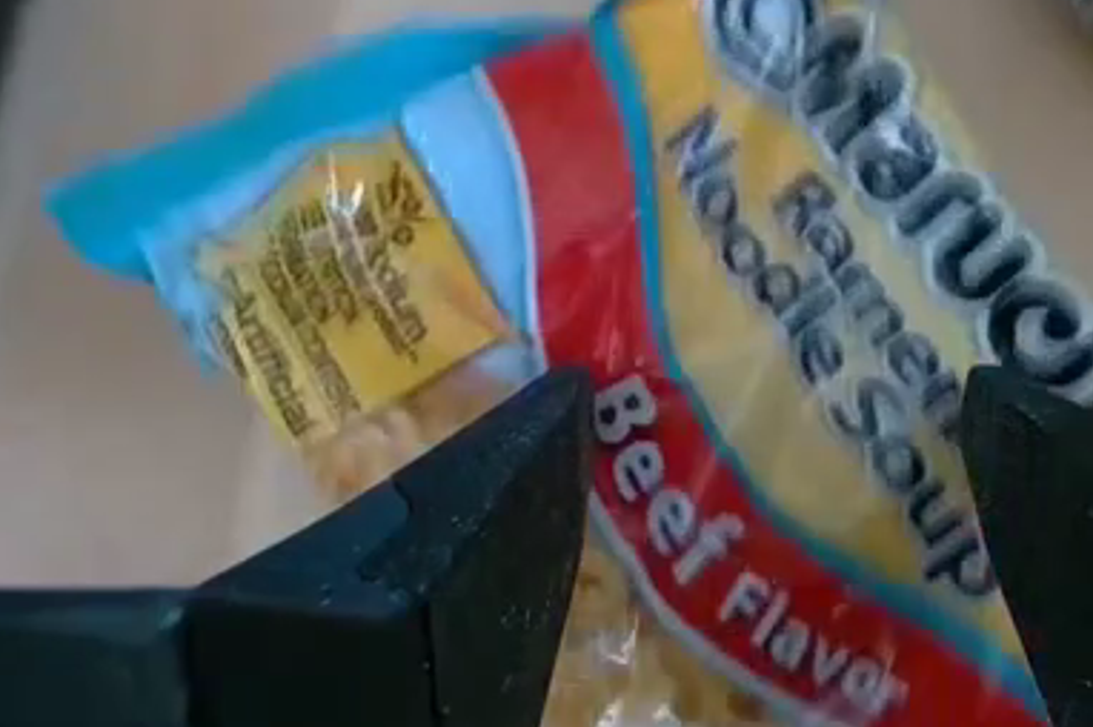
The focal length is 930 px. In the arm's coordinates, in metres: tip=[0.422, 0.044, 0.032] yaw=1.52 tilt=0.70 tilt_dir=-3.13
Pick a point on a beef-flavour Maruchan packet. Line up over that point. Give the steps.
Beef-flavour Maruchan packet: at (739, 259)
Where the gripper would land: (774, 399)
Offset right in the image: about -0.003 m
Offset up in the image: about 0.016 m
Image right, in the arm's axes = (cos(yaw), sin(yaw)) = (cos(1.52), sin(1.52)) = (0.051, 0.999)
Image up, in the arm's axes = (-sin(yaw), cos(yaw)) = (-0.999, 0.051)
Move = offset right * image right + offset up * image up = -0.003 * (0.051, 0.999) + 0.016 * (-0.999, 0.051) = (-0.016, -0.002) m
Goal = tip + move = (0.422, 0.044) + (-0.016, -0.002) = (0.406, 0.042) m
Distance to move = sqrt((-0.016)^2 + (-0.002)^2) = 0.016 m
Lined up before moving (within 0.02 m)? 0.016 < 0.02, so yes
